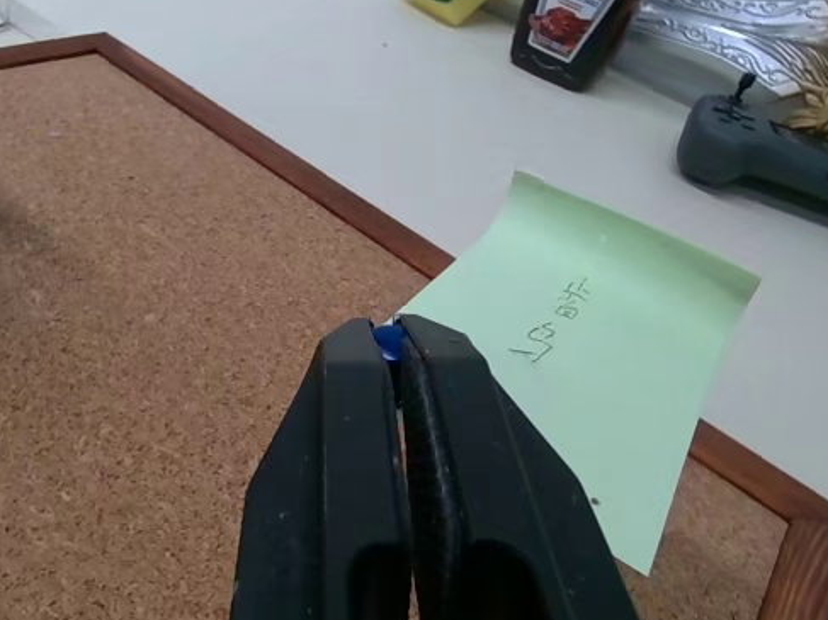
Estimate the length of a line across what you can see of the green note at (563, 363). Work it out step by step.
True size: about 6.1 cm
Edge pixels: (414, 300), (695, 420)
Apparent size = sqrt((695 - 414)^2 + (420 - 300)^2) = 306 px
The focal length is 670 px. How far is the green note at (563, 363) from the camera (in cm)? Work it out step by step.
Depth = focal length * true size / apparent size = 670 * 6.1 / 306 = 13.4 cm
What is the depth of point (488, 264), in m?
0.14
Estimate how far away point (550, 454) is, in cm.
6.9
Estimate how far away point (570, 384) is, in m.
0.13
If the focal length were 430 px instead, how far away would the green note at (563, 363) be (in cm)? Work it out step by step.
Depth = focal length * true size / apparent size = 430 * 6.1 / 306 = 8.6 cm
